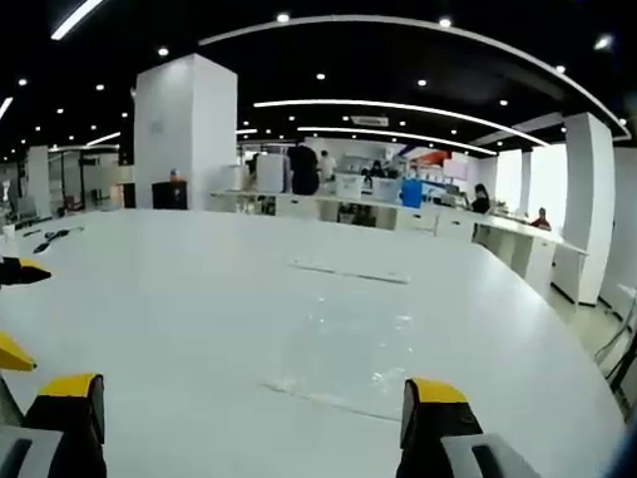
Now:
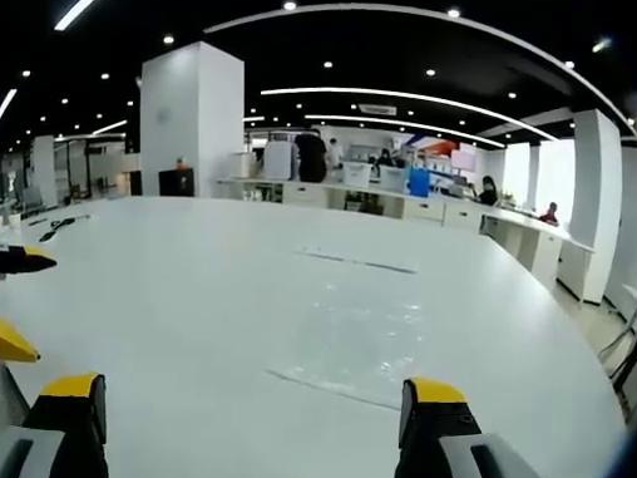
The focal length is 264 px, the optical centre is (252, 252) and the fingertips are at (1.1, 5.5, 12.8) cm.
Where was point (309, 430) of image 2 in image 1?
[302, 441]
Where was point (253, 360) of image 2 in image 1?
[246, 372]
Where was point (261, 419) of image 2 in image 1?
[254, 430]
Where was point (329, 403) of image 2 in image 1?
[322, 414]
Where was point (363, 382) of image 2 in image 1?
[355, 393]
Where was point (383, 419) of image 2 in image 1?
[377, 430]
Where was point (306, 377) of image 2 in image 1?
[298, 388]
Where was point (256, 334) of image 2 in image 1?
[248, 346]
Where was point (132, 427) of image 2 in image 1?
[128, 434]
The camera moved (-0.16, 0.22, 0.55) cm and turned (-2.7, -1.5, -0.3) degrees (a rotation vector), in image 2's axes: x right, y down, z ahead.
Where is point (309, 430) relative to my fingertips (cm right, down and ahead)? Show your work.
In image 1: (302, 441)
Lens distortion: too large to triangulate
Estimated depth ~ 18.6 cm
Right of the camera ~ 4.9 cm
Down from the camera ~ 15.4 cm
From the fingertips = (right, down, depth) - fingertips = (4.9, 15.4, 18.6) - (1.1, 5.5, 12.8) = (3.8, 9.9, 5.8) cm
Between the fingers? no
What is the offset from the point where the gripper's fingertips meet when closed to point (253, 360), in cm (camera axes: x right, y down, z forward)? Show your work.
In image 1: (246, 372)
Lens distortion: small
Without the rotation = (246, 372) rotated by (2.7, 1.5, 0.3) degrees = (252, 357)
Disparity in y = 357 - 360 = -3 px, too small to triangulate
Estimated depth ~ 27.7 cm
Right of the camera ~ 0.2 cm
Down from the camera ~ 12.1 cm
From the fingertips = (right, down, depth) - fingertips = (0.2, 12.1, 27.7) - (1.1, 5.5, 12.8) = (-0.9, 6.6, 14.9) cm
Between the fingers? no
